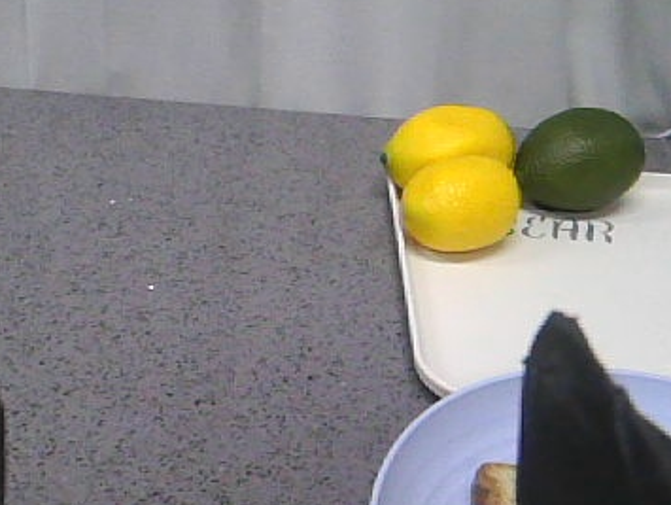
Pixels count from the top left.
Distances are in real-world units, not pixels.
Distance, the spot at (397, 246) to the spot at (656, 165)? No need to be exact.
about 269 mm
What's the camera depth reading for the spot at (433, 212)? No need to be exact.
about 535 mm
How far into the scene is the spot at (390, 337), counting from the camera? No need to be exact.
about 483 mm
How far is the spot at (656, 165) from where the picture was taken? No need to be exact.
about 712 mm
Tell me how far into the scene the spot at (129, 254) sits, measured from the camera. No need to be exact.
about 531 mm
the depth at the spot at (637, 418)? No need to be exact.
about 94 mm
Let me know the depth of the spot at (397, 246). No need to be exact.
about 549 mm
